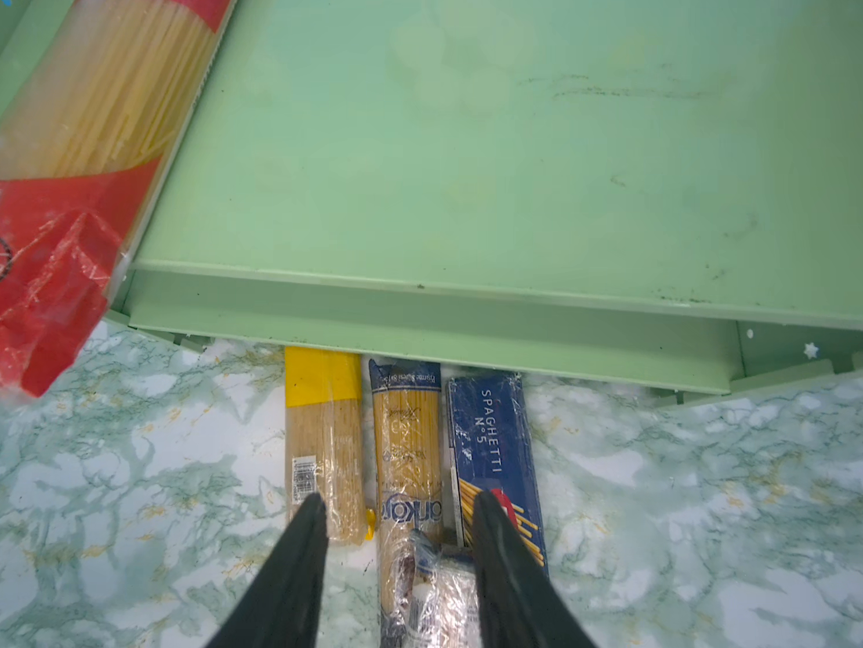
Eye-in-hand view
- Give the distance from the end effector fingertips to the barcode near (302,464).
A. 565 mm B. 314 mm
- B
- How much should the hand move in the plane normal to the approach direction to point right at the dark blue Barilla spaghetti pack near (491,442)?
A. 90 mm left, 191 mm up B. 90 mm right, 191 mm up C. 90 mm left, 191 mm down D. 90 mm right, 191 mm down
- D
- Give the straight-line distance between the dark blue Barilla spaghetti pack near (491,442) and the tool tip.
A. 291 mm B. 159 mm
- A
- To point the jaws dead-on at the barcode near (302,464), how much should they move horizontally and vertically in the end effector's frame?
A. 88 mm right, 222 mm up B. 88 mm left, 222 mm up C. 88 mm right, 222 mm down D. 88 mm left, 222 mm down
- D
